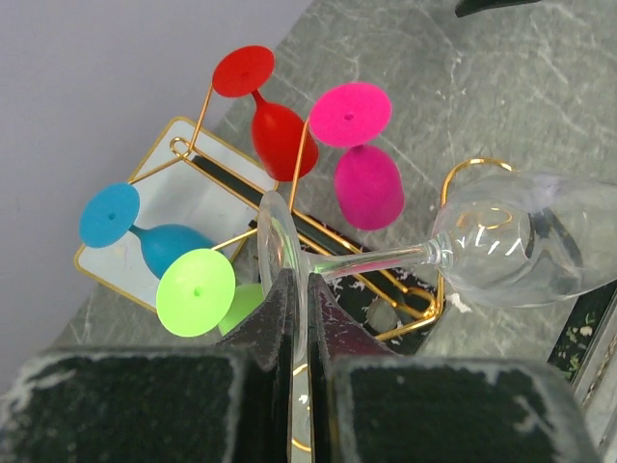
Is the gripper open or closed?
The gripper is closed, with its jaws together at the foot of the clear glass.
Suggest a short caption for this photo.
Colorful goblets on a gold wire rack
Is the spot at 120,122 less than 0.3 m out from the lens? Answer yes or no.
No
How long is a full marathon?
About 42.2 kilometers
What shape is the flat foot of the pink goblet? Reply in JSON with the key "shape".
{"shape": "round"}
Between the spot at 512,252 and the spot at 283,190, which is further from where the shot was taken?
spot at 283,190
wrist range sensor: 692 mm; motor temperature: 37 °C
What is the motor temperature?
37 °C
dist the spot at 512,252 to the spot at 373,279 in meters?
0.144
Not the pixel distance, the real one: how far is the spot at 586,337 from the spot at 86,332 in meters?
0.795
